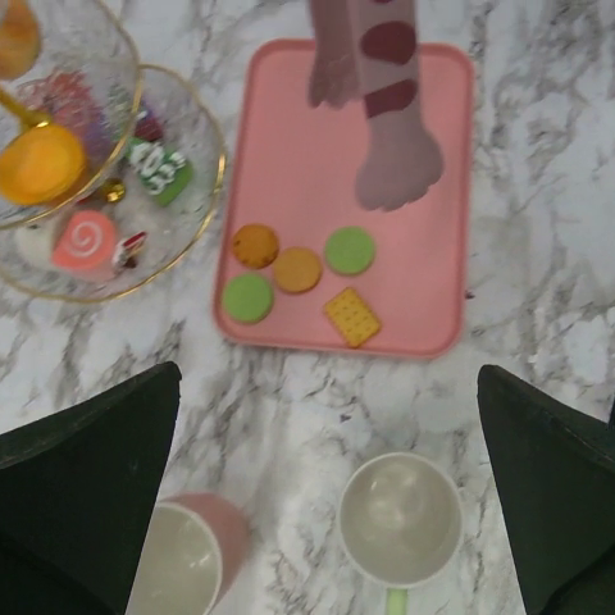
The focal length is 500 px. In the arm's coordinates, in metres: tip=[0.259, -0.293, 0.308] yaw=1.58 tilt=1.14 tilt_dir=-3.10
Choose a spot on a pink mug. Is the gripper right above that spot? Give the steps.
Pink mug: pixel (196, 545)
Going straight down, the gripper lands at: (366, 423)
Offset right in the image ~ -0.140 m
Offset up in the image ~ -0.097 m
Image right, in the arm's axes = (cos(yaw), sin(yaw)) = (cos(1.58), sin(1.58)) = (-0.009, 1.000)
Image up, in the arm's axes = (-sin(yaw), cos(yaw)) = (-1.000, -0.009)
Move = offset right * image right + offset up * image up = -0.140 * (-0.009, 1.000) + (-0.097) * (-1.000, -0.009) = (0.098, -0.139) m
New position = tip + move = (0.259, -0.293) + (0.098, -0.139) = (0.357, -0.432) m
Distance to move = sqrt(0.098**2 + (-0.139)**2) = 0.170 m
Lined up (within 0.02 m)? 0.170 >= 0.02, so no
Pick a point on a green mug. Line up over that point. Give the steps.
Green mug: pixel (399, 513)
Going straight down, the gripper lands at: (366, 423)
Offset right in the image ~ 0.026 m
Offset up in the image ~ -0.072 m
Image right, in the arm's axes = (cos(yaw), sin(yaw)) = (cos(1.58), sin(1.58)) = (-0.009, 1.000)
Image up, in the arm's axes = (-sin(yaw), cos(yaw)) = (-1.000, -0.009)
Move = offset right * image right + offset up * image up = 0.026 * (-0.009, 1.000) + (-0.072) * (-1.000, -0.009) = (0.072, 0.027) m
New position = tip + move = (0.259, -0.293) + (0.072, 0.027) = (0.331, -0.266) m
Distance to move = sqrt(0.072**2 + 0.027**2) = 0.077 m
Lined up before the move (within 0.02 m)? 0.077 >= 0.02, so no
